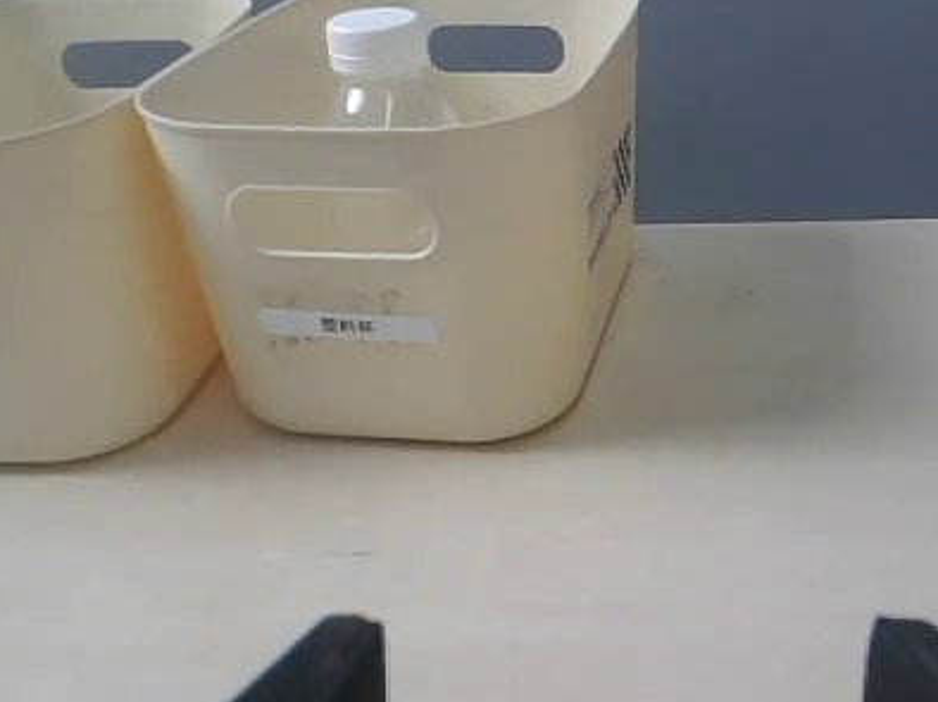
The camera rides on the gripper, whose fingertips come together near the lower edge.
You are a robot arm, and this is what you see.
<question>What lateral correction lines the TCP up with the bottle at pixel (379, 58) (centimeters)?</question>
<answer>Left by 9.8cm.</answer>
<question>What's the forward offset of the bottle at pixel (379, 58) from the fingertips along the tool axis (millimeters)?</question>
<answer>Approx. 394mm.</answer>
